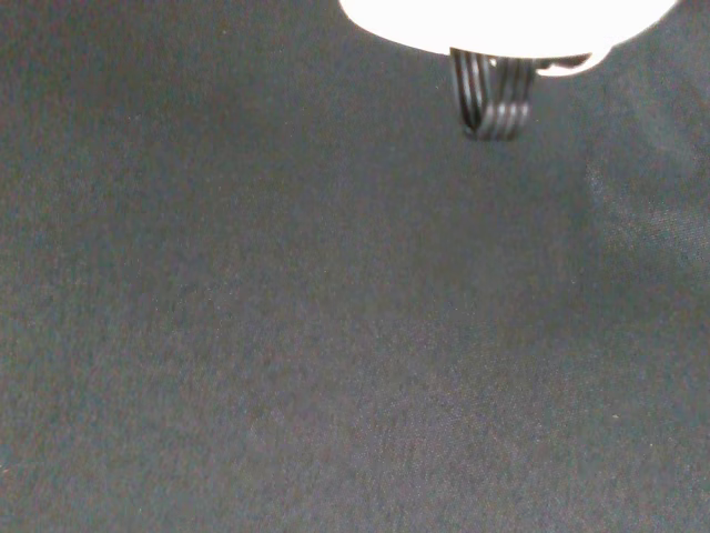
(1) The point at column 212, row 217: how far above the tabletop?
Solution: Roughly 0.0 centimeters.
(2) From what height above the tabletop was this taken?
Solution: Roughly 22.0 centimeters.
